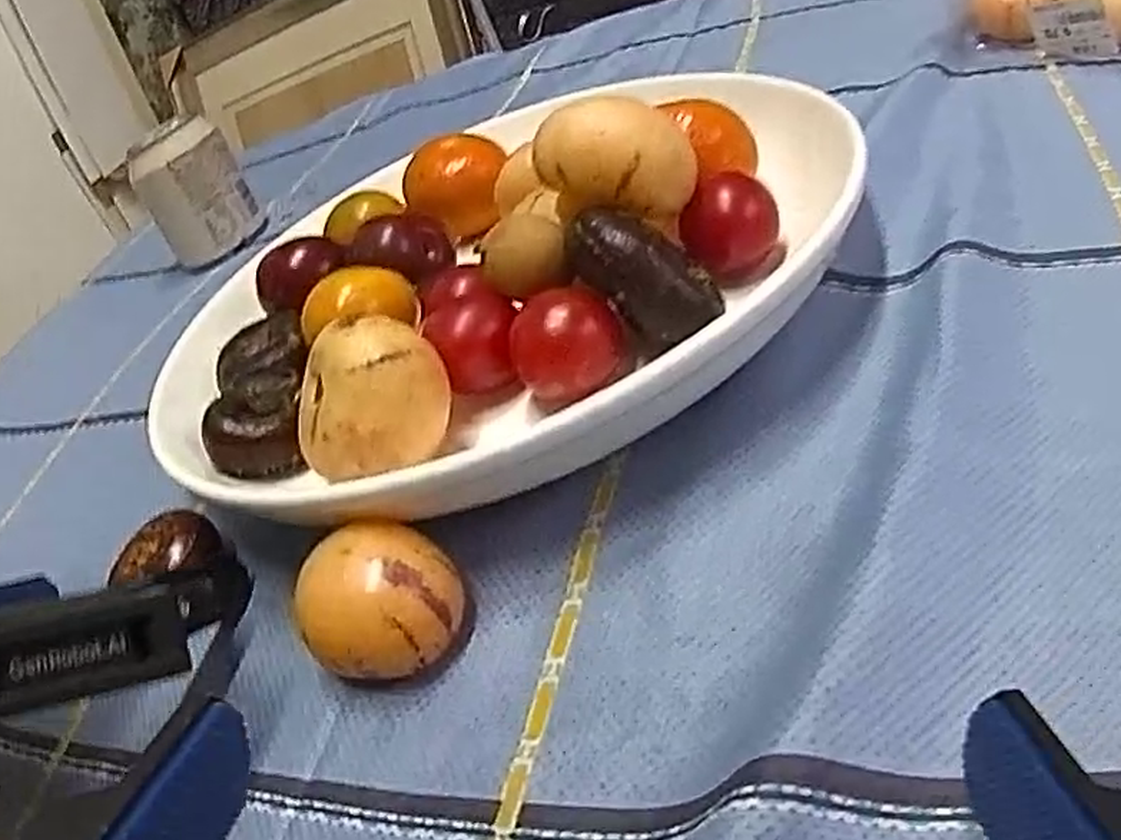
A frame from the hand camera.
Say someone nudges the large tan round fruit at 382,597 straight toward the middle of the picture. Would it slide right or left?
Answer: right
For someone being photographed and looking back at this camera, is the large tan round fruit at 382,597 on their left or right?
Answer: right
